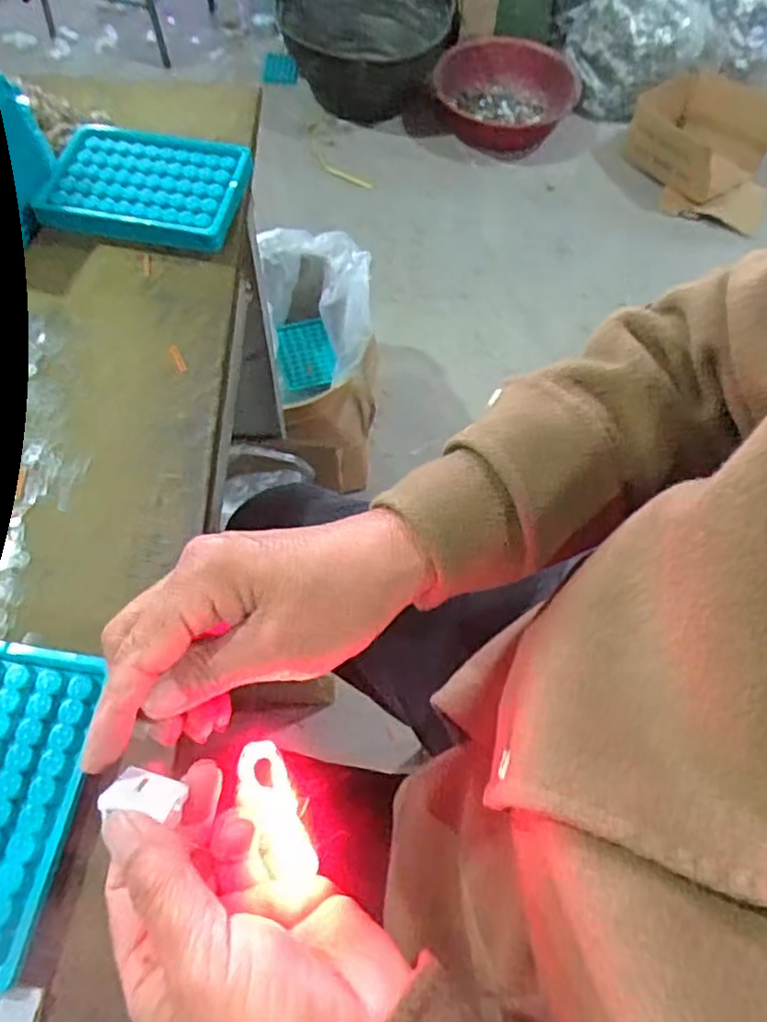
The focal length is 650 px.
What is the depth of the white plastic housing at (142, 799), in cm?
23.7
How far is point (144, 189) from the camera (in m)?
0.456
